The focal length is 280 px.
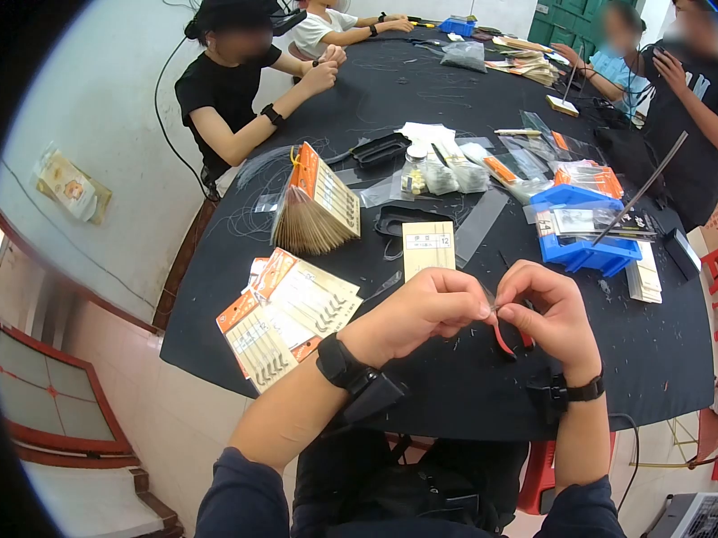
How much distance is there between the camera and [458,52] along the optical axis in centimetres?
69.4

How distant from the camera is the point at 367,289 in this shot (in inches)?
14.43

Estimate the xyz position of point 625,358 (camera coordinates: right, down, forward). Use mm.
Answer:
(412, 138, 262)

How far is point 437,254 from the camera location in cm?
35.7

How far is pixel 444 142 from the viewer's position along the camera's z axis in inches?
18.96

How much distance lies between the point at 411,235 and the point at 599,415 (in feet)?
1.11

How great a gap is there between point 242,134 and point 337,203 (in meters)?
0.36

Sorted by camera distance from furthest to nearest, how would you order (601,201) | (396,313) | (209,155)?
(209,155), (601,201), (396,313)

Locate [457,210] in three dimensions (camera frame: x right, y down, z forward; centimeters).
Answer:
(15.4, -9.5, 41.3)

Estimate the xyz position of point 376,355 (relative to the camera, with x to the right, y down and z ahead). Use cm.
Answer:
(1.5, 8.1, 25.0)

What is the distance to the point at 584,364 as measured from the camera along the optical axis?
19.1 cm

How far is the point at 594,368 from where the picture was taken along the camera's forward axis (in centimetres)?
19.0

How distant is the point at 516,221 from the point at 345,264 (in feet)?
0.93

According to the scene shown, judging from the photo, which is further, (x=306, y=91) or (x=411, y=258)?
(x=306, y=91)

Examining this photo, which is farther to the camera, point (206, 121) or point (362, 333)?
point (206, 121)

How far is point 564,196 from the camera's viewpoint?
339mm

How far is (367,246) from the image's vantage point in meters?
0.40

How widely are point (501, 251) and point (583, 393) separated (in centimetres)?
23.9

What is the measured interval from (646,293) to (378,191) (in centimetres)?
51.0

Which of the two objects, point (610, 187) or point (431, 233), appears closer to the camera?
point (431, 233)

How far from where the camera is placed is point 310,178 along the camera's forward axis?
0.31 meters

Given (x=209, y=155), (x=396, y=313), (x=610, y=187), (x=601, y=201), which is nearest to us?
(x=396, y=313)

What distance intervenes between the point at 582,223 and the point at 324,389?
0.42m
